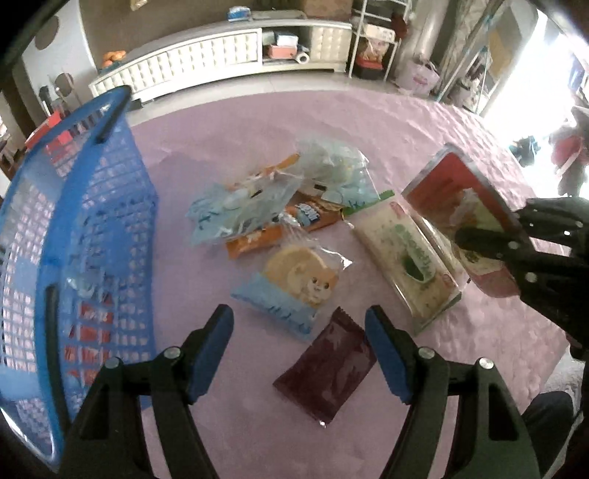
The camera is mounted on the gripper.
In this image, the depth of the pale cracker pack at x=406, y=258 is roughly 17.3 centimetres.
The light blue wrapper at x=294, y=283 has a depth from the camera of 15.0 centimetres.
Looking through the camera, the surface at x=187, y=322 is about 15.1 centimetres away.
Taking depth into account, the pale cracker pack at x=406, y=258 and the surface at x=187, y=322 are 18.3 centimetres apart.
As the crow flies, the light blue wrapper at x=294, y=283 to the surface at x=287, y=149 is 15.4 centimetres.
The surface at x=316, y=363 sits 14.3 centimetres from the camera.
